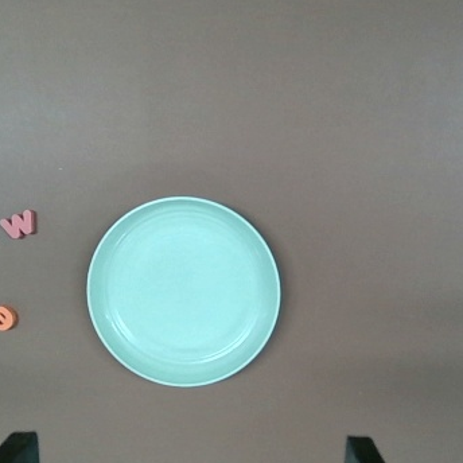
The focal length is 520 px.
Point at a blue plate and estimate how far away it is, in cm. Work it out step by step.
Location: (183, 288)
Opposite edges: (88, 291), (279, 291)
Apparent size = 279 - 88 = 191 px
True size ~ 19.8 cm
Distance = focal length * true size / apparent size = 520 * 19.8 / 191 = 53.9 cm
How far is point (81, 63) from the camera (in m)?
0.53
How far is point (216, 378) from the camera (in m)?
0.55
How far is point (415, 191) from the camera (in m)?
0.54
